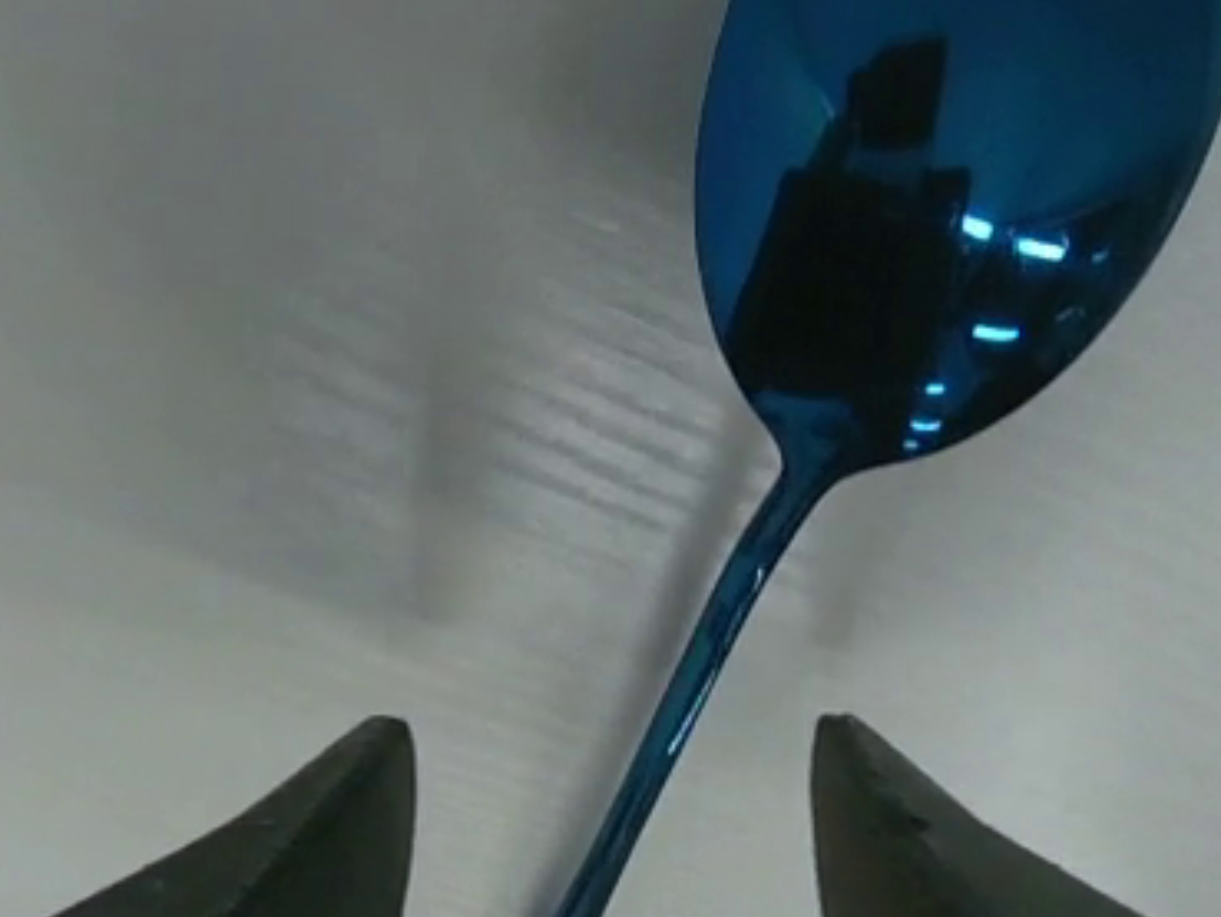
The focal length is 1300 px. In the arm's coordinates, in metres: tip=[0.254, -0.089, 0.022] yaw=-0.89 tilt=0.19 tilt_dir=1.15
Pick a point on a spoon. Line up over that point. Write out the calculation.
Spoon: at (967, 84)
Spot straight below the gripper: (619, 664)
Error right in the picture: about 0.027 m
Error up in the picture: about 0.076 m
Picture right, in the arm's axes = (cos(yaw), sin(yaw)) = (cos(-0.89), sin(-0.89)) = (0.629, -0.777)
Picture up, in the arm's axes = (-sin(yaw), cos(yaw)) = (0.777, 0.629)
Move = error right * picture right + error up * picture up = 0.027 * (0.629, -0.777) + 0.076 * (0.777, 0.629) = (0.076, 0.027) m
Target = tip + move = (0.254, -0.089) + (0.076, 0.027) = (0.330, -0.062) m
Distance to move = sqrt(0.076^2 + 0.027^2) = 0.081 m
Lined up to begin with (within 0.02 m)? 0.081 >= 0.02, so no
